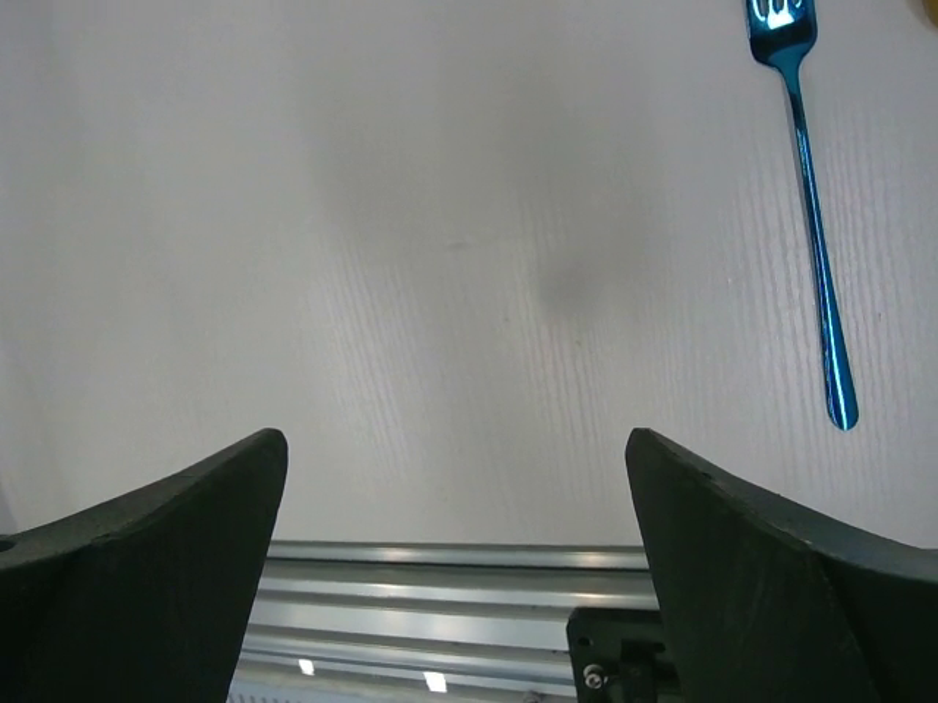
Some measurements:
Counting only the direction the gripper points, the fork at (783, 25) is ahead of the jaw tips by 6.6 in.
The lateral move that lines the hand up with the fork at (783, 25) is 5.1 in right.
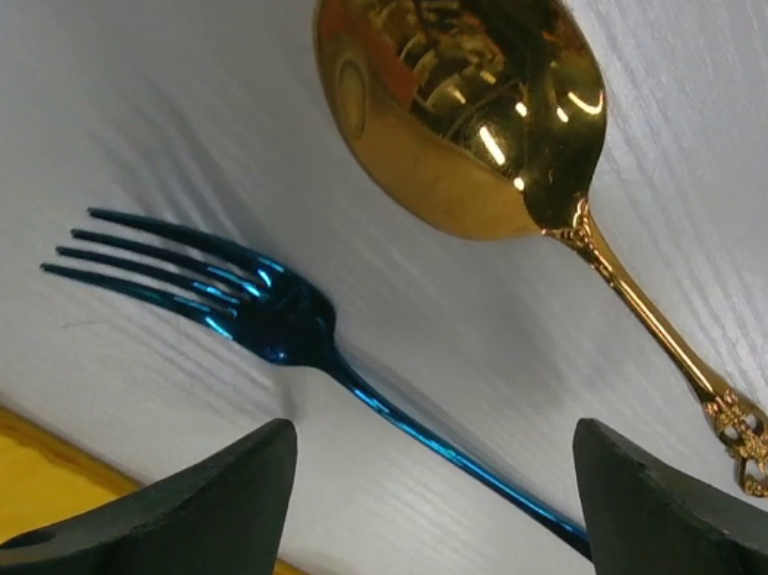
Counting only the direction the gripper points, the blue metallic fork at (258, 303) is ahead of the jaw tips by 0.5 in.
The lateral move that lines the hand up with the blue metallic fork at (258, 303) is 1.6 in left.
